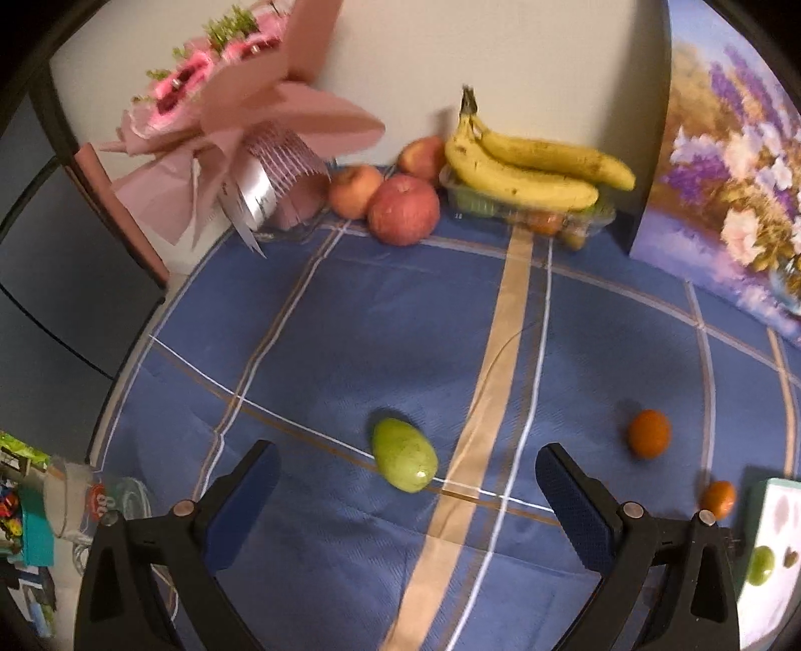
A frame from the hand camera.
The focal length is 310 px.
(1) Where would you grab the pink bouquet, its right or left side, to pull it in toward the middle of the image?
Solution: right
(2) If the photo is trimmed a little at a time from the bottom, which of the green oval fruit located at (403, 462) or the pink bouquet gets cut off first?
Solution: the green oval fruit
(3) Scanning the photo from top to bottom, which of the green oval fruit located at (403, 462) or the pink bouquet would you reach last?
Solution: the green oval fruit
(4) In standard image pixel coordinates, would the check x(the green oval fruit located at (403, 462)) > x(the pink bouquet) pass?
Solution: yes
